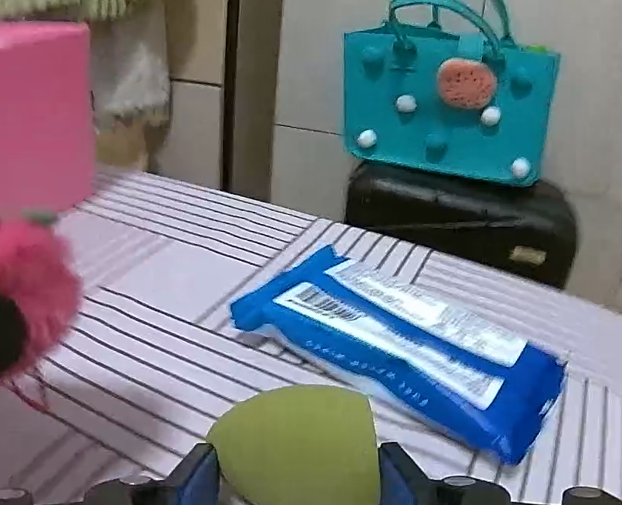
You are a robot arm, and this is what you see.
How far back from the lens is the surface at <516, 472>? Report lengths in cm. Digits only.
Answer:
18.6
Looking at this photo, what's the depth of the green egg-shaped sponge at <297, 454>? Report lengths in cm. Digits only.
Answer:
13.7
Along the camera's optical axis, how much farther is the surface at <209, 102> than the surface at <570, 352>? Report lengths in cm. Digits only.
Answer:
98.7
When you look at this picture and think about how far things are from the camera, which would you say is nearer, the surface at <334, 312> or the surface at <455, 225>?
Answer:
surface at <334, 312>
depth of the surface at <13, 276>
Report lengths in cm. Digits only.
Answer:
11.4
